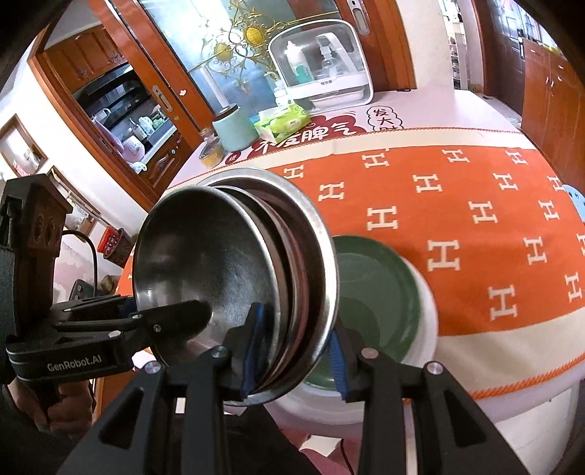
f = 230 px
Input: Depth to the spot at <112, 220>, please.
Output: 135.0 cm from the camera.
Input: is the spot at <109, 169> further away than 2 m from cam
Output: no
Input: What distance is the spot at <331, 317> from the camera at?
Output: I'd say 9.9 cm.
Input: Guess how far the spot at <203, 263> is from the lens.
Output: Maybe 14.5 cm.
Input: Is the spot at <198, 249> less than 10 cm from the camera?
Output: no
